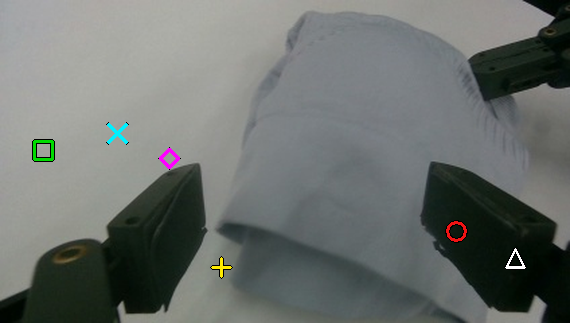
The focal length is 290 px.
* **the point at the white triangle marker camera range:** 61 millimeters.
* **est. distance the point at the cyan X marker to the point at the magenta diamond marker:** 39 millimeters.
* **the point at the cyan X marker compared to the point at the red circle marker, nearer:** The point at the red circle marker.
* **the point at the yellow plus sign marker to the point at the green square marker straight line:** 131 millimeters.
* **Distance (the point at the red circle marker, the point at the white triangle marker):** 17 millimeters.
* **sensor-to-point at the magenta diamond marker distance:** 189 millimeters.
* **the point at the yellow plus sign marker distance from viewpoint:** 163 millimeters.
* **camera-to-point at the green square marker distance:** 178 millimeters.
